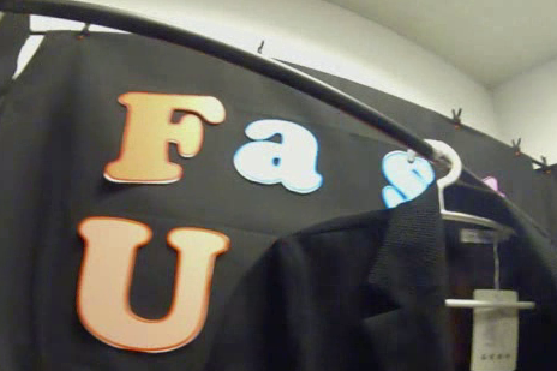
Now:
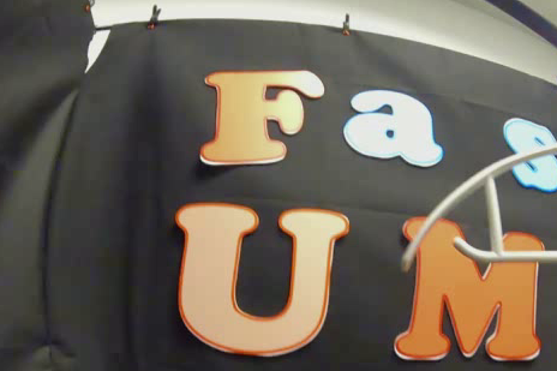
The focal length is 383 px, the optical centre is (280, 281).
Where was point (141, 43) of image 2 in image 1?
[68, 54]
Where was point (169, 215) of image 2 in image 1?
[74, 225]
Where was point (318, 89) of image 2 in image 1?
[219, 115]
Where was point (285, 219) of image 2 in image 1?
[173, 235]
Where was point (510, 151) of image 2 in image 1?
[385, 183]
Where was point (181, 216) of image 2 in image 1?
[84, 227]
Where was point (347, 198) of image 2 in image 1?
[230, 219]
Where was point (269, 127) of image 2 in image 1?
[169, 150]
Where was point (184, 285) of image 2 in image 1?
[83, 288]
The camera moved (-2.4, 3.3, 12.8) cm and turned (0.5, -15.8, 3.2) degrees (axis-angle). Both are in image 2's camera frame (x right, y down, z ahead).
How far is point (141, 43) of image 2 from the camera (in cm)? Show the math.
In image 1: (68, 54)
Lens distortion: too large to triangulate
Depth by eye ≈ 77.9 cm
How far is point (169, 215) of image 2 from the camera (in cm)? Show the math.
In image 1: (74, 225)
Lens distortion: too large to triangulate
Depth by eye ≈ 75.0 cm
